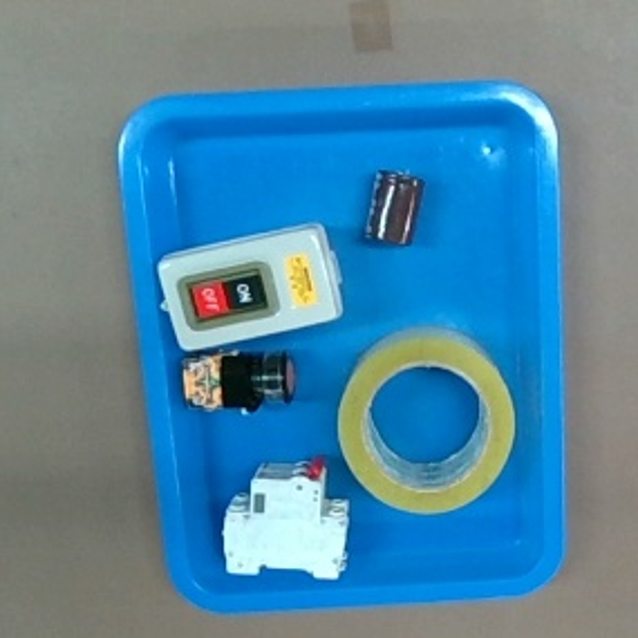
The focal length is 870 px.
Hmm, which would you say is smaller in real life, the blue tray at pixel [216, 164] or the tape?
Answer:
tape
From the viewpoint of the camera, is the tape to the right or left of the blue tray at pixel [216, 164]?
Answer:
right
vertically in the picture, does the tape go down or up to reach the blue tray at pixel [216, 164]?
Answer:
up
